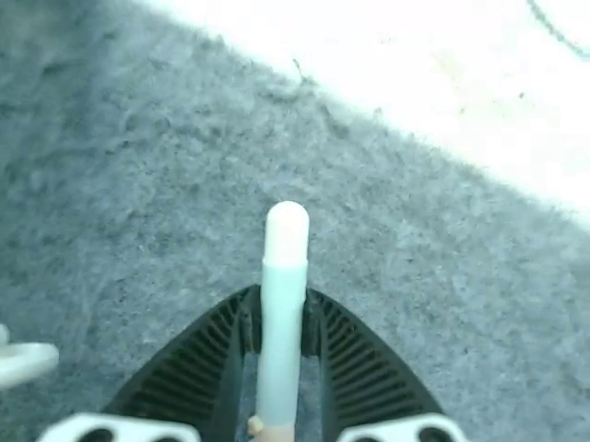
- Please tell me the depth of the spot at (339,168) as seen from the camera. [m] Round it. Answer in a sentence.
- The camera sees the spot at (339,168) at a depth of 0.15 m.
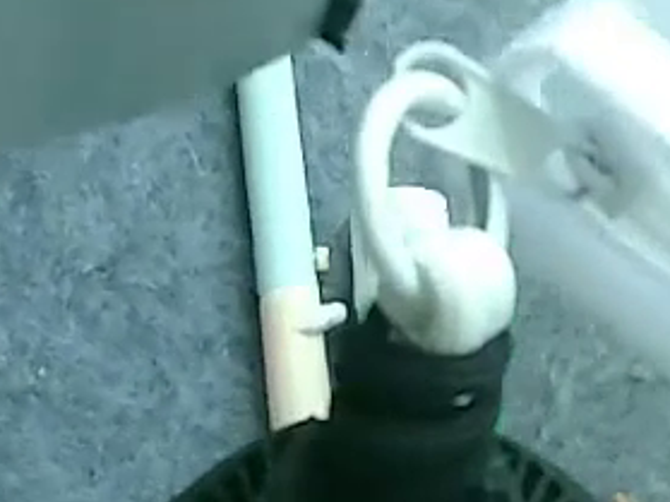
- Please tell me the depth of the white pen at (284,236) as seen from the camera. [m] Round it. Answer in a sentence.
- The camera sees the white pen at (284,236) at a depth of 0.22 m.
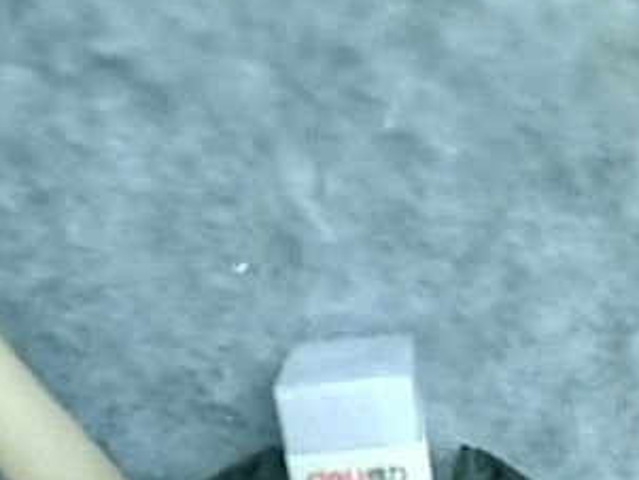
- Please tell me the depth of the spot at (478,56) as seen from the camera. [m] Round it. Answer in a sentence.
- The camera sees the spot at (478,56) at a depth of 0.11 m.
